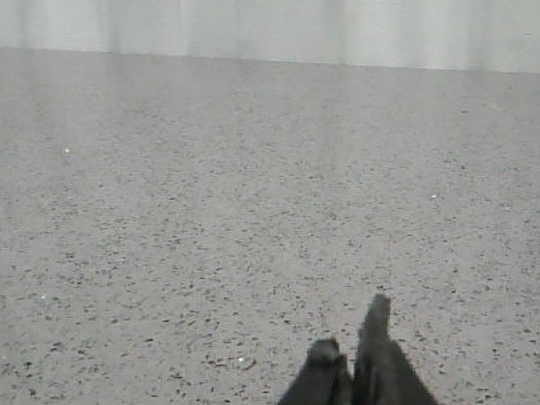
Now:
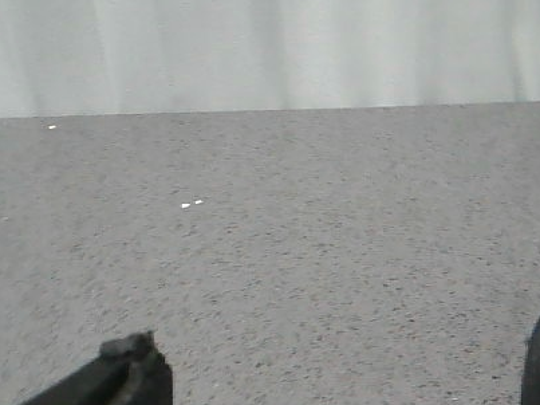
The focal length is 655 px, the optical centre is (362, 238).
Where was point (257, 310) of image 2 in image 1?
[308, 153]
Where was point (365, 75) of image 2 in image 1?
[418, 37]
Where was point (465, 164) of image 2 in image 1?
[513, 98]
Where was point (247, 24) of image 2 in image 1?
out of view
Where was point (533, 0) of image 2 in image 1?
out of view
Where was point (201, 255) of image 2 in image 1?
[256, 124]
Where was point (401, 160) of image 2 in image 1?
[450, 93]
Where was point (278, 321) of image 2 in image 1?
[327, 159]
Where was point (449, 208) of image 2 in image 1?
[497, 117]
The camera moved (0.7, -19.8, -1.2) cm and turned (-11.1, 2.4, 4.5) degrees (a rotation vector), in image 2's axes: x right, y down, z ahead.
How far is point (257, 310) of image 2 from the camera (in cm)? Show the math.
Match in image 1: (308, 153)
Lens distortion: small
Corrected for the turn = (308, 153) rotated by (11.1, -2.4, -4.5) degrees = (265, 24)
Shift in y = 24 - 310 = -286 px
Pixels from centre = 24 - 238 = -214 px
Depth = (focal length * move down - pixels from centre * move ahead) / shift = (655 * (-19.8) - (-214) * (-1.2)) / (-286) = (-12969 - 256.8) / (-286) = -13225.8 / (-286) = 46.2 cm
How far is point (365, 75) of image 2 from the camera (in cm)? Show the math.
Match in image 1: (418, 37)
Lens distortion: small
Corrected for the turn = (418, 37) rotated by (11.1, -2.4, -4.5) degrees = (371, -115)
Shift in y = -115 - 75 = -190 px
Pixels from centre = -115 - 238 = -353 px
Depth = (focal length * move down - pixels from centre * move ahead) / shift = (655 * (-19.8) - (-353) * (-1.2)) / (-190) = (-12969 - 423.6) / (-190) = -13392.6 / (-190) = 70.5 cm
